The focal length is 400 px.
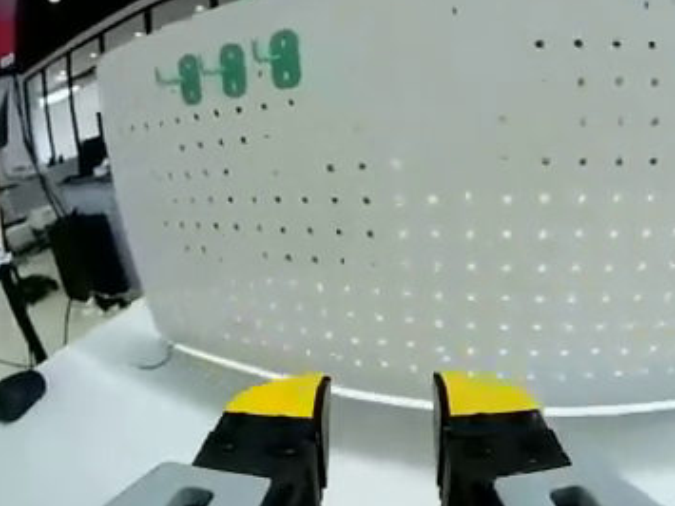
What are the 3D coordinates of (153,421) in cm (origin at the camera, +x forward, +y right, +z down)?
(37.2, -19.8, 18.5)

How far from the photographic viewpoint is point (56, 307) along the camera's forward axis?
233.7 centimetres

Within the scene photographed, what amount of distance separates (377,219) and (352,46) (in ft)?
0.416

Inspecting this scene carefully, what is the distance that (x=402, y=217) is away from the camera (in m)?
0.287

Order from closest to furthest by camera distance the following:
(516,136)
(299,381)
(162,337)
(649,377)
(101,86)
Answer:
(299,381) < (516,136) < (649,377) < (101,86) < (162,337)

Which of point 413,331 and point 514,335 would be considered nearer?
point 514,335

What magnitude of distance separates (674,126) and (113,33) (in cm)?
554.4

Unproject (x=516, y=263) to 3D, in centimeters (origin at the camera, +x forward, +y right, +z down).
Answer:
(26.6, 12.5, 1.0)

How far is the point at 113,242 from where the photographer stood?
2300mm

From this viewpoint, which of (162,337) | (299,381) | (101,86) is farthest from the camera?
(162,337)

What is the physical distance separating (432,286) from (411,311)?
0.099 feet

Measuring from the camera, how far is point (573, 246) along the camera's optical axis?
0.797 feet

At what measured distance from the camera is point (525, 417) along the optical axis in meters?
0.082

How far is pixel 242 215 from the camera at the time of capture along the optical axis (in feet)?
1.150

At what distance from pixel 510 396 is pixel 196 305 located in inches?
15.71

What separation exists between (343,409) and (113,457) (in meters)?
0.241

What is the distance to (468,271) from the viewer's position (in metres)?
0.283

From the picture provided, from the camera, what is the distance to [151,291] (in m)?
0.473

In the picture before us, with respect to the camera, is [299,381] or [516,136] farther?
[516,136]

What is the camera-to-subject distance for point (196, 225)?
15.09 inches

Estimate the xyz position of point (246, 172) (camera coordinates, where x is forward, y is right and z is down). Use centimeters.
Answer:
(33.0, -7.8, -6.6)

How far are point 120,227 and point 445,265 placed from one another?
241.7 centimetres
